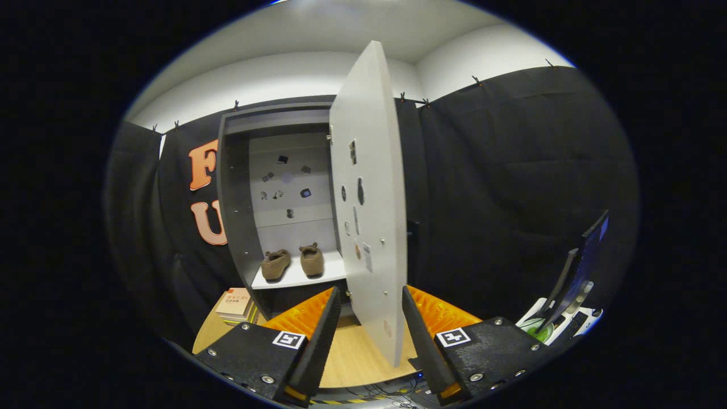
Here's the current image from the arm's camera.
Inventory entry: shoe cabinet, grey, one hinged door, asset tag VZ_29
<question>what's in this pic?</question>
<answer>A two-fingered gripper with orange pads faces an open cabinet holding a pair of brown shoes, with black curtains around it and large orange letters on the left.</answer>
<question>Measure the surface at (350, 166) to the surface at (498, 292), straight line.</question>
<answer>107.4 centimetres.</answer>
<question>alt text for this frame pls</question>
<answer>Fisheye view of a gripper in front of an open cabinet with a pair of brown shoes inside.</answer>
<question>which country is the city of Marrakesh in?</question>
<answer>Marrakesh is in Morocco.</answer>
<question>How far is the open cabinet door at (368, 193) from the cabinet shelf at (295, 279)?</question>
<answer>45.4 centimetres.</answer>
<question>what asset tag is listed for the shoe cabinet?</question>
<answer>VZ_29</answer>
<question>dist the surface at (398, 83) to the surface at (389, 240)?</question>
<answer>150.5 centimetres.</answer>
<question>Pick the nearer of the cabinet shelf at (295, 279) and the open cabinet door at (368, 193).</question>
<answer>The open cabinet door.</answer>
